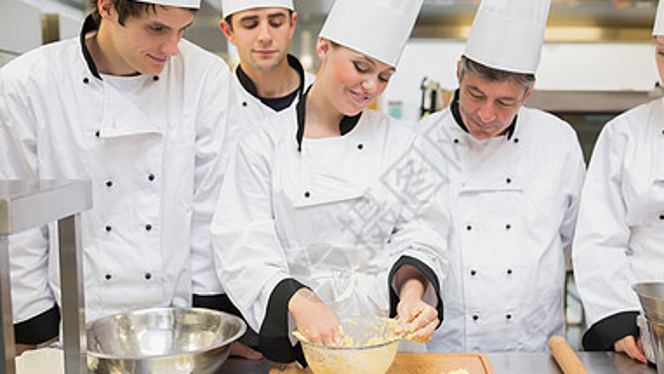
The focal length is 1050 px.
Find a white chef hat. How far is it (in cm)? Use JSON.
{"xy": [376, 7], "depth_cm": 225.8}
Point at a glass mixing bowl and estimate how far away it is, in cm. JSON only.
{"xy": [355, 352], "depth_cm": 190.2}
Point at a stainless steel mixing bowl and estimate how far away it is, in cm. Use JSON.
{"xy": [160, 347], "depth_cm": 208.0}
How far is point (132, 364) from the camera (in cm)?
186.8
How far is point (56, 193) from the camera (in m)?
1.65
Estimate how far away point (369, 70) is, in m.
2.21
